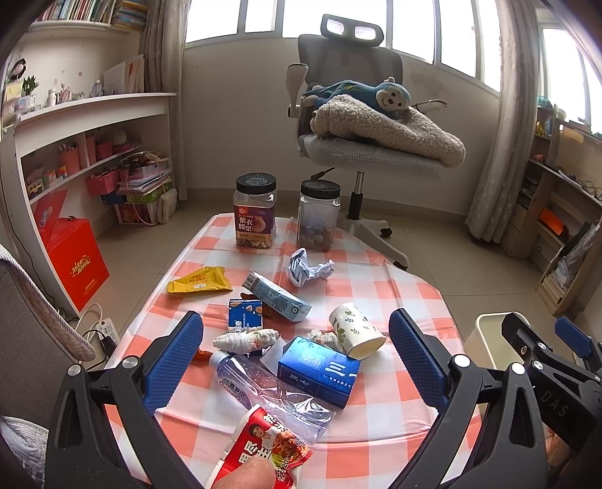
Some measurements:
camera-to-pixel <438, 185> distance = 133.4 cm
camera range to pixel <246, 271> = 50.5 cm
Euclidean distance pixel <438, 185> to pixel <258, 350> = 156.6 cm
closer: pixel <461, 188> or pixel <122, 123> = Pixel <122, 123>
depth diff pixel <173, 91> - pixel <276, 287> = 58.9 cm
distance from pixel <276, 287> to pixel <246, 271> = 14.0 cm
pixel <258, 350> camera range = 30.8 cm
